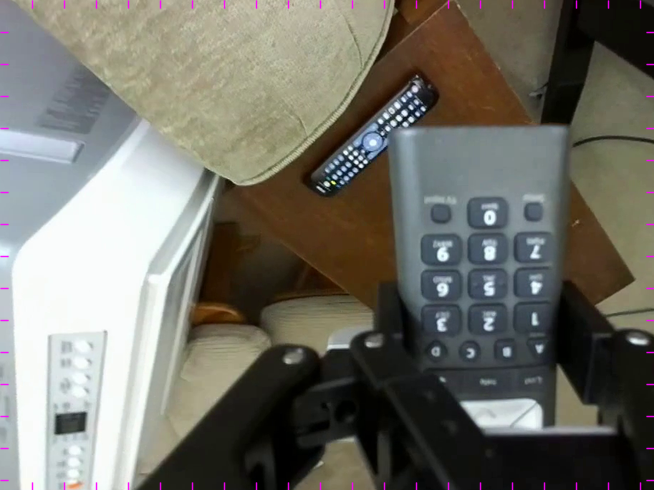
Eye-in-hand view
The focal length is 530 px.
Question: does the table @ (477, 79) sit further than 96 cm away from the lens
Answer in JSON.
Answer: {"estimate": false}

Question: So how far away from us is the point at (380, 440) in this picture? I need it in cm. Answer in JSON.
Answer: {"estimate_cm": 10.4}

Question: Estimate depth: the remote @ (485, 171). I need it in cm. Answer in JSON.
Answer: {"estimate_cm": 13.8}

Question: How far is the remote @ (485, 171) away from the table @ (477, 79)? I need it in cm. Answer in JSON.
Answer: {"estimate_cm": 58.0}

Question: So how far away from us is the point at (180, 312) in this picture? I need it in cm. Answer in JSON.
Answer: {"estimate_cm": 70.3}

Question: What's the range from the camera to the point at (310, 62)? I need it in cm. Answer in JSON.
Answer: {"estimate_cm": 52.2}

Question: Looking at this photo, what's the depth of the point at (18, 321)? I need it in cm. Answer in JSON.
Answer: {"estimate_cm": 50.5}

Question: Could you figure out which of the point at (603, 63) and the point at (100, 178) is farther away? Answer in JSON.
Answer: {"estimate": "point at (603, 63)"}

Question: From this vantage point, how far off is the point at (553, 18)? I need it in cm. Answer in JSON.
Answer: {"estimate_cm": 116.1}

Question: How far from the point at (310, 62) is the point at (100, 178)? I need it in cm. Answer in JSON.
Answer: {"estimate_cm": 26.0}

